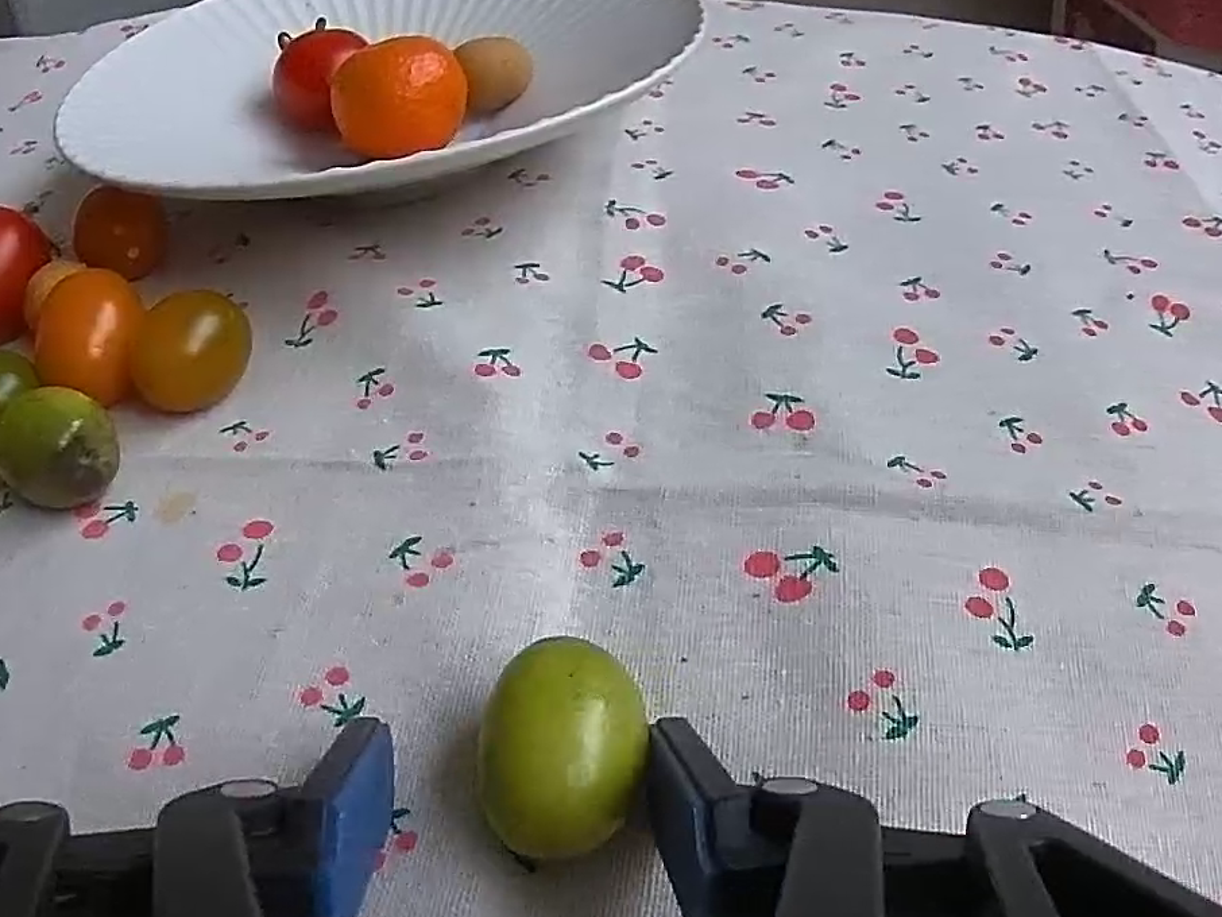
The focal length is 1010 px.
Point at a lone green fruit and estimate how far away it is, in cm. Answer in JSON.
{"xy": [564, 747], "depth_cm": 13.1}
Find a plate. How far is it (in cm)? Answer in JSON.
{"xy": [202, 127], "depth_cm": 31.3}
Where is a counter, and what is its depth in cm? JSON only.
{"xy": [996, 410], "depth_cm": 21.5}
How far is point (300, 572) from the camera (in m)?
0.201
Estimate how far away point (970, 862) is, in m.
0.084
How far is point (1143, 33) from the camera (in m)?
0.910
